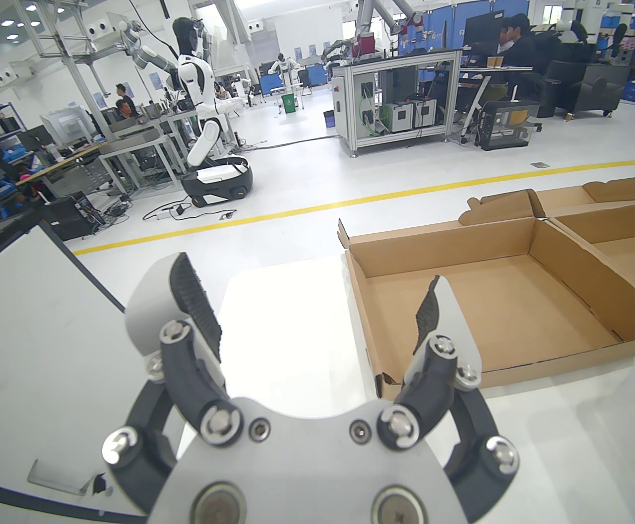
Please tell me whether point (x=308, y=70) or point (x=361, y=374) is farther from the camera. Point (x=308, y=70).
How far apart, point to point, are point (x=123, y=28) and point (x=410, y=138)? Approx. 3.56 m.
Give me the depth of point (x=379, y=128). Approx. 2.78 m.
Point (x=379, y=128) to point (x=405, y=197), how far? Approx. 1.35 m.
Work out whether point (x=517, y=255) or point (x=410, y=138) is the more distant one. Point (x=410, y=138).
